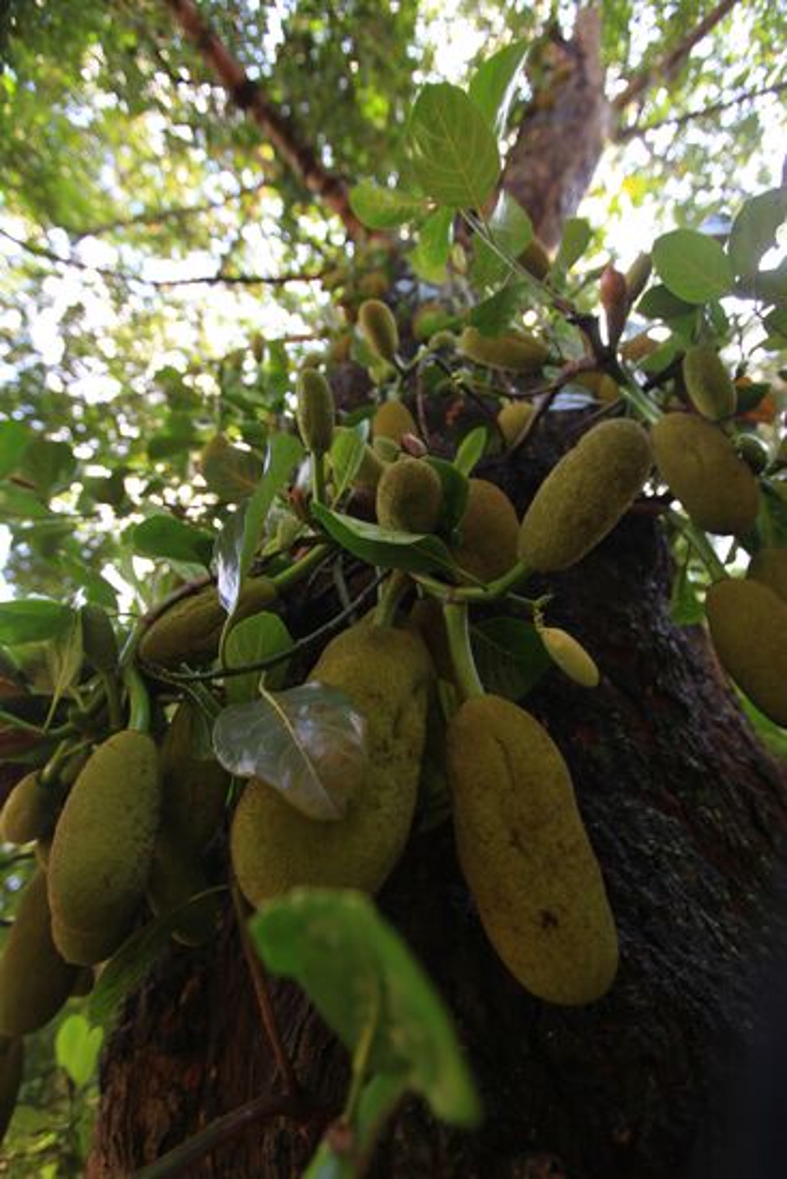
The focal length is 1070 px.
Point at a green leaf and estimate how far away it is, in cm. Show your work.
Pixel: (365, 987)
Opposite edges: (284, 899), (479, 1120)
Span in the image = √((479 − 284)² + (1120 − 899)²) = 295 px
Actual span ≈ 12.4 cm
Depth = focal length × actual span ÷ span in the image = 1070 × 12.4 ÷ 295 = 45.0 cm
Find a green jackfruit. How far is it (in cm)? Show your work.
Pixel: (528, 854)
Opposite edges: (477, 697), (577, 1002)
Span in the image = √((577 − 477)² + (1002 − 697)²) = 321 px
Actual span ≈ 22.0 cm
Depth = focal length × actual span ÷ span in the image = 1070 × 22.0 ÷ 321 = 73.3 cm
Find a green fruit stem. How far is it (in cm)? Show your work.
Pixel: (462, 650)
Opposite edges: (451, 603), (472, 695)
Span in the image = √((472 − 451)² + (695 − 603)²) = 94 px
Actual span ≈ 8.1 cm
Depth = focal length × actual span ÷ span in the image = 1070 × 8.1 ÷ 94 = 92.2 cm
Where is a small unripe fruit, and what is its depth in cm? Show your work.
Pixel: (410, 496)
Opposite edges: (406, 530), (412, 459)
Span in the image = √((412 − 406)² + (530 − 459)²) = 71 px
Actual span ≈ 5.9 cm
Depth = focal length × actual span ÷ span in the image = 1070 × 5.9 ÷ 71 = 88.9 cm
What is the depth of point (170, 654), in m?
0.987
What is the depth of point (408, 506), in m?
0.885
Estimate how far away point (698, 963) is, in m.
0.849
